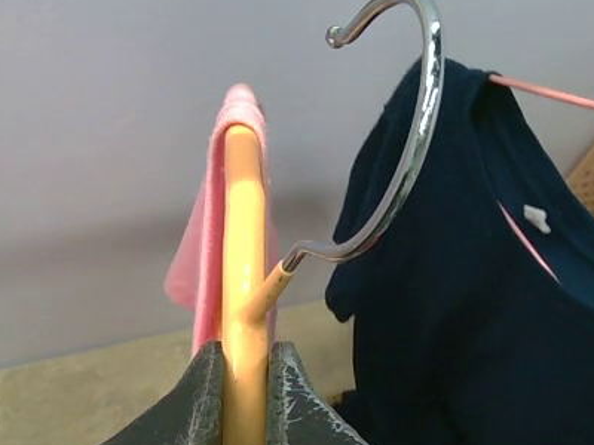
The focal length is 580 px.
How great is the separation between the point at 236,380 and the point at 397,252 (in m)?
0.405

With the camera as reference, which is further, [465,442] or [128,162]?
[128,162]

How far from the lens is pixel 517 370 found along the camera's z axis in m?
0.389

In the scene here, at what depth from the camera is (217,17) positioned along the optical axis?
50.0cm

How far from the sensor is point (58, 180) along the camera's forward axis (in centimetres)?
54.5

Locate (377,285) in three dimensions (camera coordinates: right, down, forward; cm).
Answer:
(7.5, 5.9, 54.0)

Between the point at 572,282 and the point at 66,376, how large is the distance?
55.8 cm

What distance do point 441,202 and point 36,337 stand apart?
49.1 cm

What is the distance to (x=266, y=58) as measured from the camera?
0.540 metres

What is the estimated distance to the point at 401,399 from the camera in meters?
0.554

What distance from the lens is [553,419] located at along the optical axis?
36.2cm

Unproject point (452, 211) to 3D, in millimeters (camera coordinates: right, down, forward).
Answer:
(113, -8, 424)

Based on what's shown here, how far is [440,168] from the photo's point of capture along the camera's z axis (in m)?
0.424

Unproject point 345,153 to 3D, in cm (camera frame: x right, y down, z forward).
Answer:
(5.3, -7.5, 64.6)

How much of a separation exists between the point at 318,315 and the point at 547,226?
440mm

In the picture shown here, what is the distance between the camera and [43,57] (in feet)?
1.545

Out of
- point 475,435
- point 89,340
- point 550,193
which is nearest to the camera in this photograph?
point 550,193

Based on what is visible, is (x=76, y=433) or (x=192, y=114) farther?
(x=76, y=433)

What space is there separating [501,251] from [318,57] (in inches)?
10.74

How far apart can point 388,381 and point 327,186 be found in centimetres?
23.1

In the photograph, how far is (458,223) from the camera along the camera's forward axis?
1.375 feet

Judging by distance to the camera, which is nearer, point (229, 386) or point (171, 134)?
point (229, 386)

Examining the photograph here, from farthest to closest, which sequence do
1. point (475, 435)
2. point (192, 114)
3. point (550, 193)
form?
point (192, 114)
point (475, 435)
point (550, 193)
